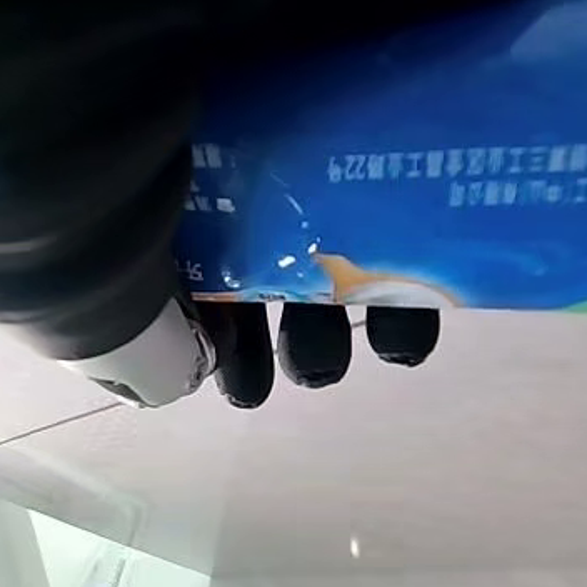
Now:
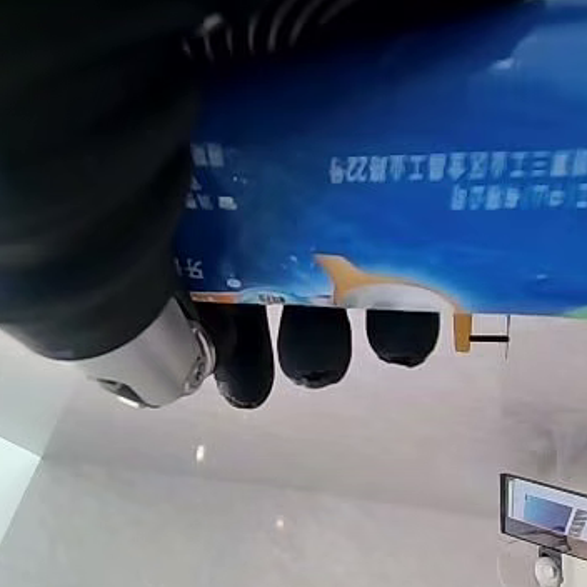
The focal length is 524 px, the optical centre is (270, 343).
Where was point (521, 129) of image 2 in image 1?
on the gripper
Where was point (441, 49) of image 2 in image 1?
on the gripper
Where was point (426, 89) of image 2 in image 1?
on the gripper
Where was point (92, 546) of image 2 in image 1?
out of view
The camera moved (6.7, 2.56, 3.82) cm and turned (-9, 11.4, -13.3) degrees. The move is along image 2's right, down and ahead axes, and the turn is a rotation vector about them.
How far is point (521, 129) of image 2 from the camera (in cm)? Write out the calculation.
Match in image 1: it moves with the camera, so can't triangulate
Depth by eye ~ 7.6 cm
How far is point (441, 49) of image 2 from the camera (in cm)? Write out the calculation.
Match in image 1: it moves with the camera, so can't triangulate
Depth by eye ~ 7.4 cm
